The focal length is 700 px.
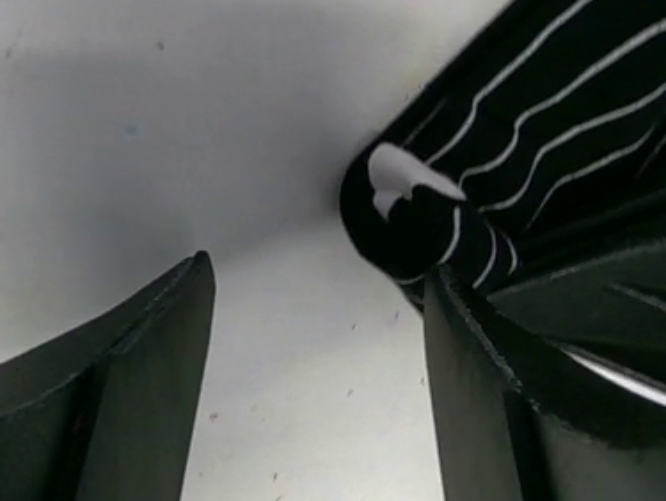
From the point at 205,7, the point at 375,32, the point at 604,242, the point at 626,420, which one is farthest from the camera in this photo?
the point at 604,242

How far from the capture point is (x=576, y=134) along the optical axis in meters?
0.17

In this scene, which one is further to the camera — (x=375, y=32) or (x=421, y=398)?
(x=421, y=398)

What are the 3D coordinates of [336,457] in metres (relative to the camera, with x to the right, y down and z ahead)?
(0.001, 0.068, 0.236)

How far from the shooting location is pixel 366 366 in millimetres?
214

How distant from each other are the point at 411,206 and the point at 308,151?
26 millimetres

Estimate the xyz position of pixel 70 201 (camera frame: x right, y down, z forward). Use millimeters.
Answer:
(-51, -10, 134)

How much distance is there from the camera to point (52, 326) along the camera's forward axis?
149 mm

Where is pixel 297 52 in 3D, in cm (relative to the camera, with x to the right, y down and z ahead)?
(-0.7, -4.0, 13.8)

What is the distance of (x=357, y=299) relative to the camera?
193 millimetres

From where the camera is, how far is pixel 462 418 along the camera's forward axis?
0.333 ft

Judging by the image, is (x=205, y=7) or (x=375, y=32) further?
(x=375, y=32)

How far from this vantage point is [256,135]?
0.477 feet

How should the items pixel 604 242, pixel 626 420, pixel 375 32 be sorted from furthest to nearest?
pixel 604 242 → pixel 375 32 → pixel 626 420

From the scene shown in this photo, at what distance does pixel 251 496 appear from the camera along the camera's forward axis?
0.23 meters

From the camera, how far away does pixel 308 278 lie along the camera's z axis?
17.9cm

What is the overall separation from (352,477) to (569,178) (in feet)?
0.43

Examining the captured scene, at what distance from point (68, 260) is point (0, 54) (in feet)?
0.15

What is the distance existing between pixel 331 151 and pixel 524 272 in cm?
6.0

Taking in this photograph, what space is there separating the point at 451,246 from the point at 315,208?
3.4 centimetres

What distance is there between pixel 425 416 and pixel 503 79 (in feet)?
0.43

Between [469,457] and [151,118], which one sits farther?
[151,118]

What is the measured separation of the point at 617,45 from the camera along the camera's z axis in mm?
163
